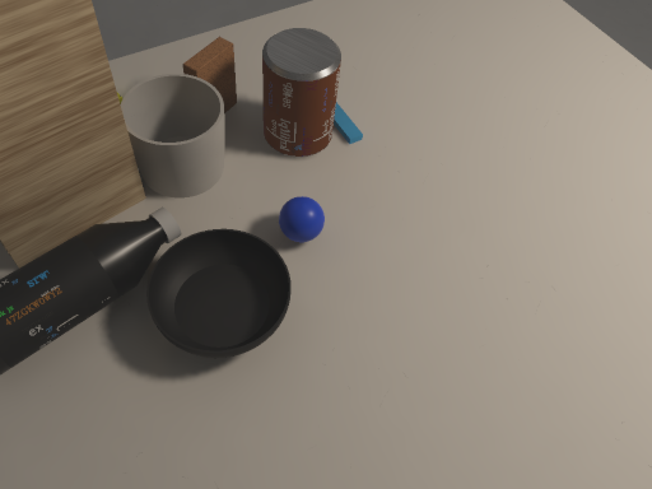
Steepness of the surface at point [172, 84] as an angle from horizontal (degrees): 89
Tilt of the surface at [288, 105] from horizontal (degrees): 90
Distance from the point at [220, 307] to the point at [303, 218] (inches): 4
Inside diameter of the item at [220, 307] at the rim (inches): 4
